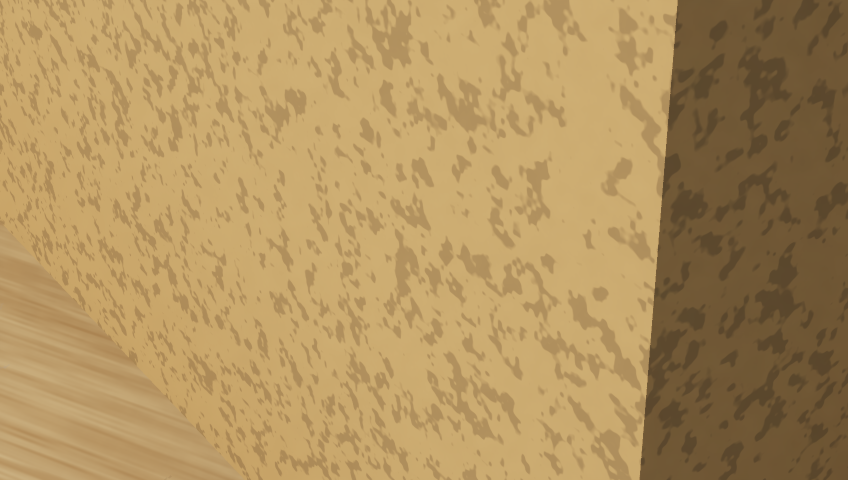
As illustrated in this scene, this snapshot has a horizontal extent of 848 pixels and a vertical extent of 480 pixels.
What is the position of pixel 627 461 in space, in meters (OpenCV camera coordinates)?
(0.026, 0.028, 0.207)

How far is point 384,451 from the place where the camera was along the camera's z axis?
267 mm

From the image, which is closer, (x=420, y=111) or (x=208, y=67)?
(x=420, y=111)

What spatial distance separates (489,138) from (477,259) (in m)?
0.020

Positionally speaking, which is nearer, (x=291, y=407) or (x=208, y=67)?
(x=208, y=67)

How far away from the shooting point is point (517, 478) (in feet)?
0.764

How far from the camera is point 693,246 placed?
0.624 ft

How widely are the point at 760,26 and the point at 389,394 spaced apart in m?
0.101

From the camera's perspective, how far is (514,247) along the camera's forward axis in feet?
0.694

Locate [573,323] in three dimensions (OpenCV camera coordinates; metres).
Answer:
(0.019, 0.011, 0.206)

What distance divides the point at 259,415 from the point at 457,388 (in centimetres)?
7.8

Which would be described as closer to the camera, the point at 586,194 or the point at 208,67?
the point at 586,194

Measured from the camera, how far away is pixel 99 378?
1.157ft

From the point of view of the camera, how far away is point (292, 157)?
25.6 cm

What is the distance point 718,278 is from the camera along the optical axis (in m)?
0.197

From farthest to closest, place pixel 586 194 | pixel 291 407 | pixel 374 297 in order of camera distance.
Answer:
pixel 291 407 > pixel 374 297 > pixel 586 194

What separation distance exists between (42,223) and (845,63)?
230mm

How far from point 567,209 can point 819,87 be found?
33mm

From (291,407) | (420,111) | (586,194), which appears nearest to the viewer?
(586,194)

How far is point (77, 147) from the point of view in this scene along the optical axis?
337 mm

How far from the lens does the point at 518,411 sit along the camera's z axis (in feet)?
0.741

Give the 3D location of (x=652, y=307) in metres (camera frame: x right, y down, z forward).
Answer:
(0.027, 0.008, 0.191)

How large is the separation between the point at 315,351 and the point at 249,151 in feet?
0.117
